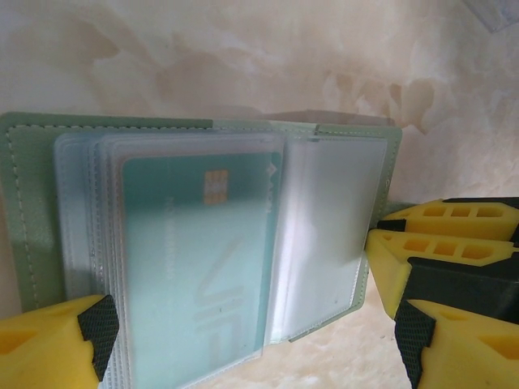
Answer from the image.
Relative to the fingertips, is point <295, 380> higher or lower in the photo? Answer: lower
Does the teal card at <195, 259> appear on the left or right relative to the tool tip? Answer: left
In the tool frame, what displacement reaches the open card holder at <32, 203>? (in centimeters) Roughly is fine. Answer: 6 cm to the left / 3 cm up / 1 cm forward
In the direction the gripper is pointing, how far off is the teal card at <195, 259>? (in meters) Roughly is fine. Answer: about 0.02 m
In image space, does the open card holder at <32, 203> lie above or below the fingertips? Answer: above
